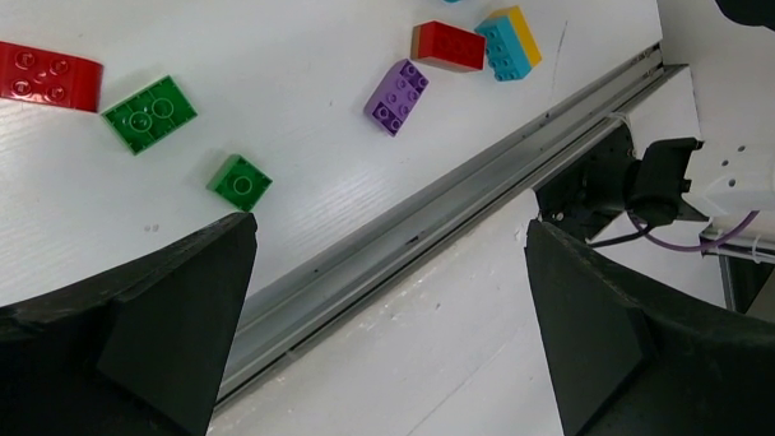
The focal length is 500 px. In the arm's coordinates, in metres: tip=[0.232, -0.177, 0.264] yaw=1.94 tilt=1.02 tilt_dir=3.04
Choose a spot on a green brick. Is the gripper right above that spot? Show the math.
Green brick: pixel (159, 110)
Spot straight below the gripper: (186, 188)
Error right in the picture ≈ -0.022 m
Error up in the picture ≈ 0.052 m
Picture right, in the arm's axes = (cos(yaw), sin(yaw)) = (cos(1.94), sin(1.94)) = (-0.361, 0.933)
Picture up, in the arm's axes = (-sin(yaw), cos(yaw)) = (-0.933, -0.361)
Move = error right × picture right + error up × picture up = -0.022 × (-0.361, 0.933) + 0.052 × (-0.933, -0.361) = (-0.041, -0.039) m
New position = tip + move = (0.232, -0.177) + (-0.041, -0.039) = (0.191, -0.216) m
Distance to move = √((-0.041)² + (-0.039)²) = 0.057 m
Lined up (within 0.02 m)? 0.057 ≥ 0.02, so no
